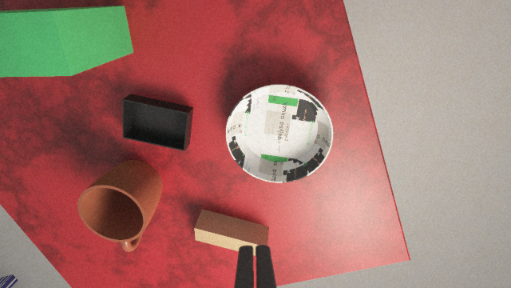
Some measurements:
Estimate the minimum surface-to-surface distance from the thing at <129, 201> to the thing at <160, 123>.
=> Around 3.4 cm
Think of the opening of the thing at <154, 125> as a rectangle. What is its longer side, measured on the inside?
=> Around 7.0 cm
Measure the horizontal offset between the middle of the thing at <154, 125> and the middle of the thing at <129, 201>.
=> Around 9.7 cm
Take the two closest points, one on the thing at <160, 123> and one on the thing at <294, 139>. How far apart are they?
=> Around 4.4 cm
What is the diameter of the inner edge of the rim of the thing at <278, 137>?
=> Around 11.0 cm
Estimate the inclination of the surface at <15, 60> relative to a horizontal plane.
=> Around 0 deg
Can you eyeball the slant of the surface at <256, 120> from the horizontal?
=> Around 0 deg
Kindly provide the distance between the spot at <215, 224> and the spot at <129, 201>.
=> Around 11.9 cm
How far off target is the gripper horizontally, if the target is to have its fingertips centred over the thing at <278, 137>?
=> Around 3.8 cm
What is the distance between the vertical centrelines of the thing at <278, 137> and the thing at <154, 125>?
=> Around 13.8 cm
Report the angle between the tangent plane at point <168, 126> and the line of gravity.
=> Around 90 deg
